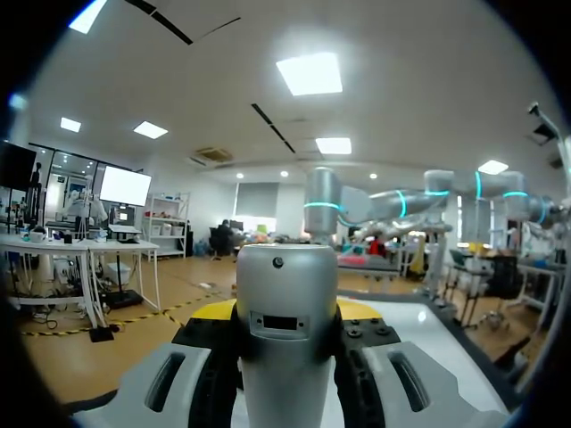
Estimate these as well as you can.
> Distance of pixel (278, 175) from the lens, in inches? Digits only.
194.6
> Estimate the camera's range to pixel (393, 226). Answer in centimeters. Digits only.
157.4
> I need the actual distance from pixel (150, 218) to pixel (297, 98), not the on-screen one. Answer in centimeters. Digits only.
376.9
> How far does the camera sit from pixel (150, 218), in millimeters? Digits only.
3373
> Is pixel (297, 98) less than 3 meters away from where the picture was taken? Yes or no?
yes
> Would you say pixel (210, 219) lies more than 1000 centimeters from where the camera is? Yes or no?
no
